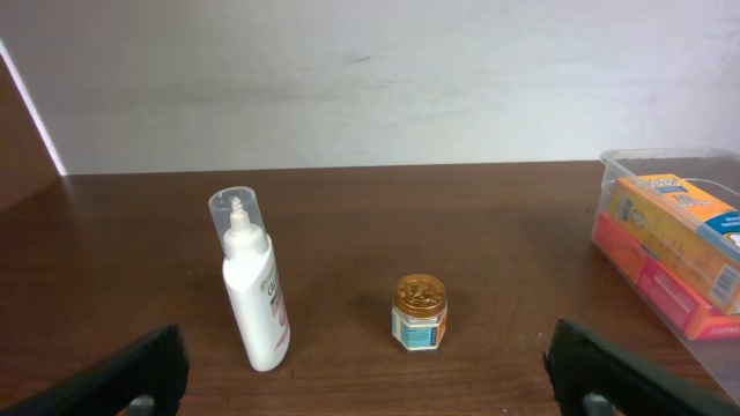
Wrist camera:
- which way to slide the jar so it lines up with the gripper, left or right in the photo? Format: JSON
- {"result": "left"}
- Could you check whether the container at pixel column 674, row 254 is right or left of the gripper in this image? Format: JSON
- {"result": "right"}
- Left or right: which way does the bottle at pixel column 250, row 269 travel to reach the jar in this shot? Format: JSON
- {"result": "right"}
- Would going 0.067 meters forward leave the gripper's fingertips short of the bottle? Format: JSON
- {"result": true}
